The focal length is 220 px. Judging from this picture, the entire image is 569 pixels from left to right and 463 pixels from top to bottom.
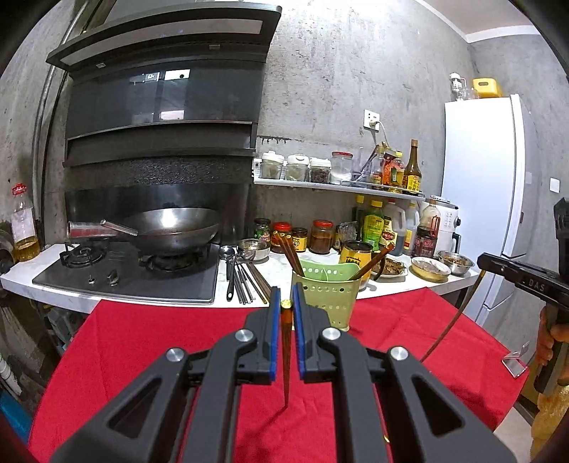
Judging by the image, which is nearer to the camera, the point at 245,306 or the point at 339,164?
the point at 245,306

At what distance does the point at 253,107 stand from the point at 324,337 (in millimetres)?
824

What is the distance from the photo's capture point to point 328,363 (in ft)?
0.217

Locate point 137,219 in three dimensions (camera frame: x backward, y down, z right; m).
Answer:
(-0.651, -0.073, -0.522)

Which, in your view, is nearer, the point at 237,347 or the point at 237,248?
the point at 237,347

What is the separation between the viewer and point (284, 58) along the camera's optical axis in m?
0.692

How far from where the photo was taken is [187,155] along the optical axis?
728 millimetres

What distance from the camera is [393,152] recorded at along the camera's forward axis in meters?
0.848

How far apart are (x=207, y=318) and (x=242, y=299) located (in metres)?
0.116

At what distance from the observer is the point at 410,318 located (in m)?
0.477

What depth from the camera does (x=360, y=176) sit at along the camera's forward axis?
0.833 metres

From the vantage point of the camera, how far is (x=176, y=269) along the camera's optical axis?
617 millimetres

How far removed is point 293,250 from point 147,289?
1.370 feet

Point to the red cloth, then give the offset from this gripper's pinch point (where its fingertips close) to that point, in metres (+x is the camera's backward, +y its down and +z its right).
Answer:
(143, 348), offset (-0.181, 0.168, -0.264)

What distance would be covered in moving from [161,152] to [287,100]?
0.537 metres

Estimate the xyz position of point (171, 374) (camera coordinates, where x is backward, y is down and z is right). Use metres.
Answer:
(-0.053, 0.042, -0.035)

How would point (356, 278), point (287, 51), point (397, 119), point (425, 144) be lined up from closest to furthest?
point (356, 278) → point (287, 51) → point (397, 119) → point (425, 144)

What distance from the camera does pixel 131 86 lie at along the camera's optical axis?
0.538m
